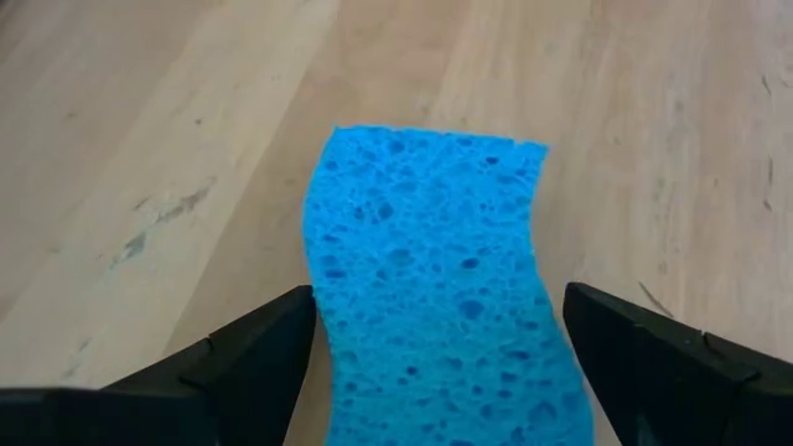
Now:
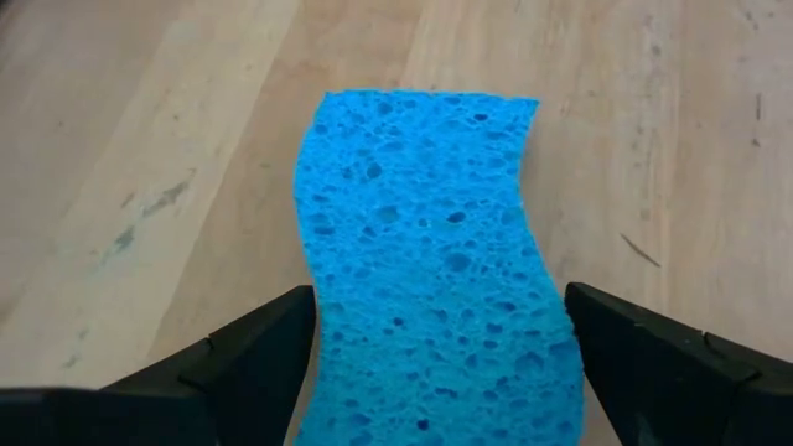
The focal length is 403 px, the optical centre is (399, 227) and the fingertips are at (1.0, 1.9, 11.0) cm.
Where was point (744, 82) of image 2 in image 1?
[758, 145]
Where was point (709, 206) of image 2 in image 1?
[723, 264]
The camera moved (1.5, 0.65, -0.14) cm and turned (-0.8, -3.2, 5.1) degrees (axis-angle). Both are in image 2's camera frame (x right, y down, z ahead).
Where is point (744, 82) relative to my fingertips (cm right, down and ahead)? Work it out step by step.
In image 1: (758, 145)
Lens distortion: small
Corrected for the turn = (758, 145) rotated by (0.8, 3.2, -5.1) degrees = (792, 100)
Parallax in x = 792 − 744 = 48 px
Pixels from centre = 792 − 399 = 393 px
Depth = (focal length × move right − pixels from centre × move ahead) / parallax = (403 × 1.5 − 393 × (-0.14)) / 48 = (604.5 − (-55.02)) / 48 = 659.52 / 48 = 13.7 cm
Right of the camera ≈ 11.9 cm
Down from the camera ≈ -5.0 cm
Offset = (right, down, depth) − fingertips = (11.9, -5.0, 13.7) − (1.0, 1.9, 11.0) = (10.9, -6.9, 2.7) cm
Would closing now pinch that exact spot? no
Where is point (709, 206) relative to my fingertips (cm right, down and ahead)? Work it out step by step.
In image 1: (723, 264)
Lens distortion: small
Corrected for the turn = (723, 264) rotated by (0.8, 3.2, -5.1) degrees = (763, 229)
Parallax in x = 763 − 709 = 54 px
Pixels from centre = 763 − 399 = 364 px
Depth = (focal length × move right − pixels from centre × move ahead) / parallax = (403 × 1.5 − 364 × (-0.14)) / 54 = (604.5 − (-50.96)) / 54 = 655.46 / 54 = 12.1 cm
Right of the camera = (x − centre x) × depth / focal length = (709 − 399) × 12.1 / 403 = 9.3 cm
Down from the camera = (y − centre y) × depth / focal length = (206 − 227) × 12.1 / 403 = -0.6 cm
Offset = (right, down, depth) − fingertips = (9.3, -0.6, 12.1) − (1.0, 1.9, 11.0) = (8.3, -2.5, 1.1) cm
Would closing now pinch that exact spot? no
